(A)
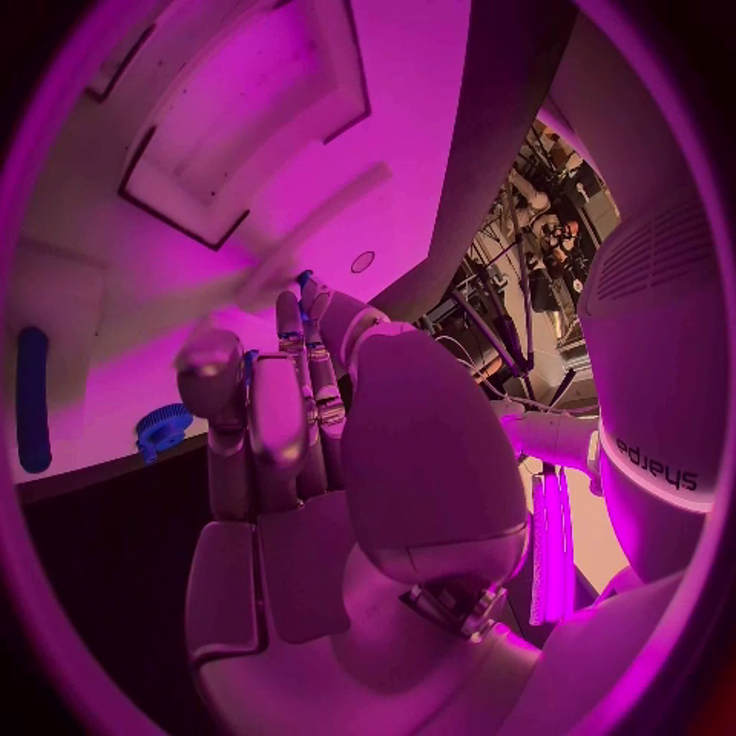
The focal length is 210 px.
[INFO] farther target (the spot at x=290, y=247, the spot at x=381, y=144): spot at x=290, y=247
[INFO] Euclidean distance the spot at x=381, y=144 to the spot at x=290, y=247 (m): 0.065
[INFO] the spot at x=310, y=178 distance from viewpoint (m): 0.077
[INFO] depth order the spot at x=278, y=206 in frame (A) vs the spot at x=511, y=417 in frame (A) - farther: spot at x=511, y=417 in frame (A)
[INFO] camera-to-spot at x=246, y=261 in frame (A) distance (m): 0.094
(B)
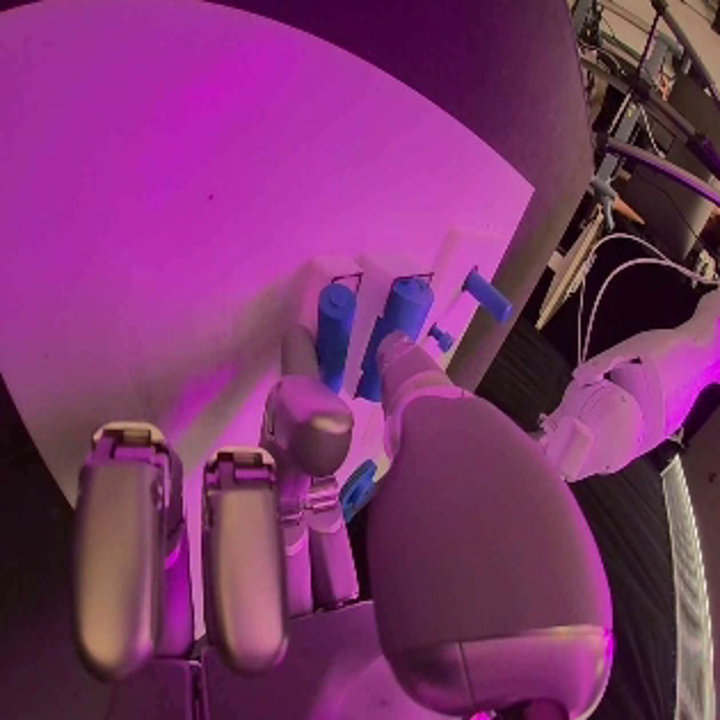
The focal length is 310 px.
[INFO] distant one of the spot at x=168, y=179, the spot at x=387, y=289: spot at x=387, y=289
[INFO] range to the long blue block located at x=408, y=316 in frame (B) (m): 0.150
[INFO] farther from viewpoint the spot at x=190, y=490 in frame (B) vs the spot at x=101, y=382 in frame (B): spot at x=190, y=490 in frame (B)
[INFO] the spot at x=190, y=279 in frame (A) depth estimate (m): 0.078
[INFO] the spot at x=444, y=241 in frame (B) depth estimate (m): 0.199
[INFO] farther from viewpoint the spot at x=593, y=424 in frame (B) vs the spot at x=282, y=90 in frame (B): spot at x=593, y=424 in frame (B)
